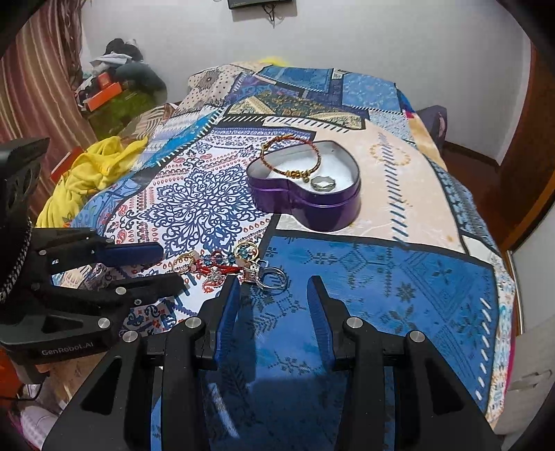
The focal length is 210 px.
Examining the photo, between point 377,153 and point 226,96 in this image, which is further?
point 226,96

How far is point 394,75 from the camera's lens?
952mm

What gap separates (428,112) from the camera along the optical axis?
931mm

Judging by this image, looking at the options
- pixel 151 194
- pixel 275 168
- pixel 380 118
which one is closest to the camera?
pixel 275 168

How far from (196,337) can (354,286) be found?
99 millimetres

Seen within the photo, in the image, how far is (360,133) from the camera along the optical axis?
27.3 cm

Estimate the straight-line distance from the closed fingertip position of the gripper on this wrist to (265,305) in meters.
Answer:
0.013

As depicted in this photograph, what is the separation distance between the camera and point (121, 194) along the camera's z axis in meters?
0.209

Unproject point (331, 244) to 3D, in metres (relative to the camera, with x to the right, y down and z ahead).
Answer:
(0.045, 0.011, 0.153)

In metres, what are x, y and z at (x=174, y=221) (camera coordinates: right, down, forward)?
(-0.095, -0.008, 0.198)

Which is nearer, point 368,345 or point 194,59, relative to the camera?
point 368,345

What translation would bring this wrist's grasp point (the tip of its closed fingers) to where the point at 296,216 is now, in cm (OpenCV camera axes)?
(2.1, -4.7, 4.5)

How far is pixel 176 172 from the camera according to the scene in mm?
248

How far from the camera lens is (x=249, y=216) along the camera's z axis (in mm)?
192

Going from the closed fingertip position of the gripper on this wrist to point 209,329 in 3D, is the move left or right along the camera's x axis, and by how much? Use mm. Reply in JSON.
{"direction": "left", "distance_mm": 25}

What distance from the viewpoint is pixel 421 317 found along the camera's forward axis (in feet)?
0.322

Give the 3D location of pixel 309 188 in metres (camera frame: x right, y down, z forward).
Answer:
(0.032, -0.033, 0.173)

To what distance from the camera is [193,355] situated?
6.1cm

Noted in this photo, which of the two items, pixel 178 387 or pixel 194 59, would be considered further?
pixel 194 59

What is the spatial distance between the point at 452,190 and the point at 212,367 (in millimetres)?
273

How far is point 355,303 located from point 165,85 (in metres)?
1.950

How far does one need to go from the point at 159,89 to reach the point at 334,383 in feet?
6.536

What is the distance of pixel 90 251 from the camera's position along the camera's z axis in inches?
4.54

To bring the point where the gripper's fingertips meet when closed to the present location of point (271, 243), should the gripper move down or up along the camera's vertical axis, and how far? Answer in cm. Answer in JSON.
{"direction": "up", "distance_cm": 2.6}

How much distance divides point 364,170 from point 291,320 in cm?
17.2

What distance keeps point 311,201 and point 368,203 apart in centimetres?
6.2

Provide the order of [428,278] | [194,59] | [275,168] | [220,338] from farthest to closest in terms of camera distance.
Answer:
[194,59]
[275,168]
[428,278]
[220,338]
